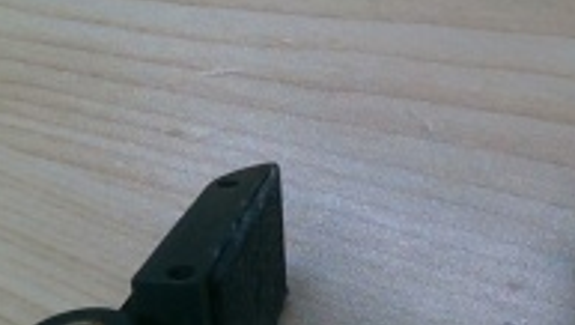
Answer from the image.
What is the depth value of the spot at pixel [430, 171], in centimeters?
11.5cm.

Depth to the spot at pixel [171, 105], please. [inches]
Estimated at 5.2in.

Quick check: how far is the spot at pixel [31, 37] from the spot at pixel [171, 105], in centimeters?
Estimated: 3.7cm.

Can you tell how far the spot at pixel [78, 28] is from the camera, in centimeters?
14.6cm, roughly.

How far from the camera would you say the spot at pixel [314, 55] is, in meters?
It's about 0.133m away.

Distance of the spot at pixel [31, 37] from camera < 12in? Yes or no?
yes

